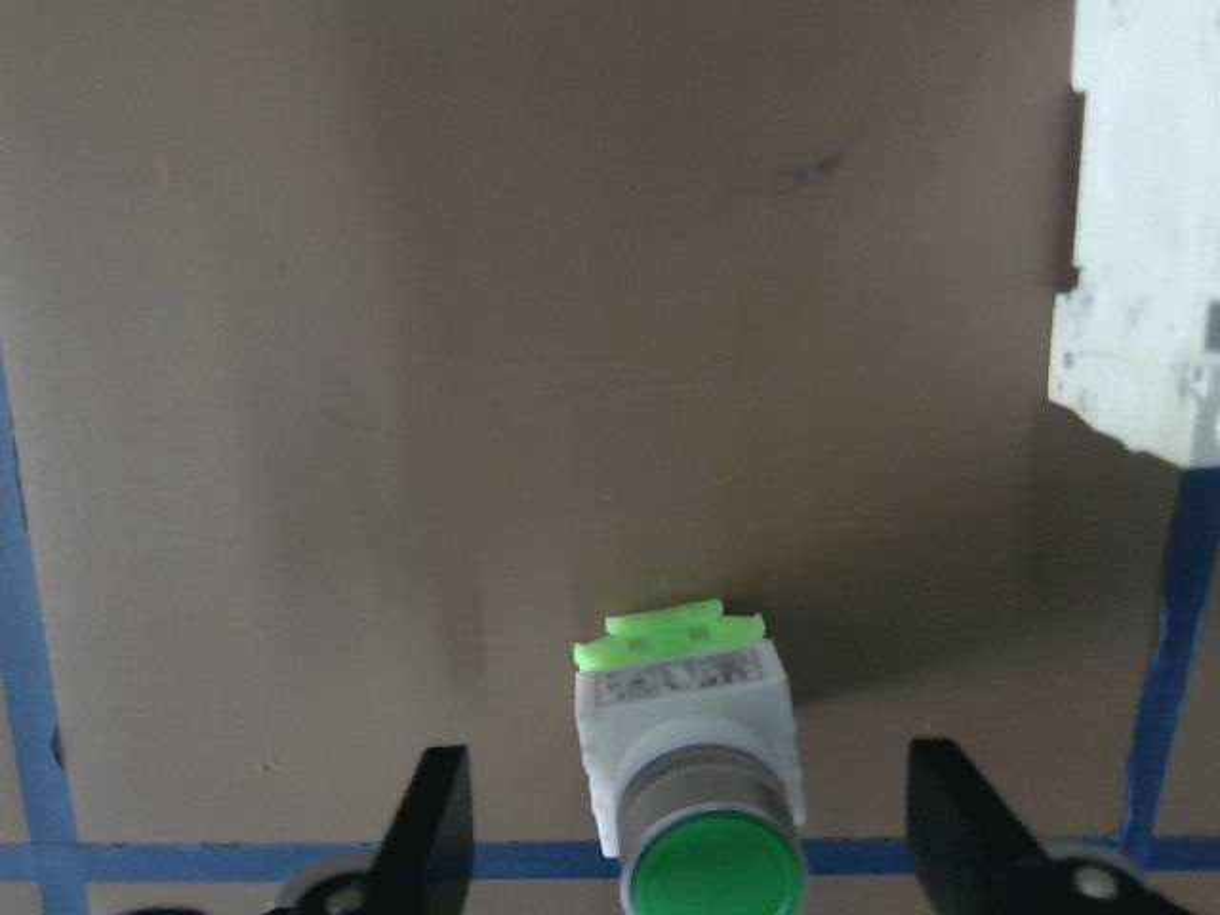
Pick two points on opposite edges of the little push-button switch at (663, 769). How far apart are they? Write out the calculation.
True span ≈ 3.6 cm
Endpoints: (588, 780), (796, 751)
Span in pixels = √((796 - 588)² + (780 - 751)²) = 210 px
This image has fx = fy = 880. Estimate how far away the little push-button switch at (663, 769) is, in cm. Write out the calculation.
Depth = focal length × true span / span in pixels = 880 × 3.6 / 210 = 15.1 cm
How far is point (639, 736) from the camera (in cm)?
14.7
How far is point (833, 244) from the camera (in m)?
0.16
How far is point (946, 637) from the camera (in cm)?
18.6
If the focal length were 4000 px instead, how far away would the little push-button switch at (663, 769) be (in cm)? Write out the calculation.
Depth = focal length × true span / span in pixels = 4000 × 3.6 / 210 = 68.6 cm
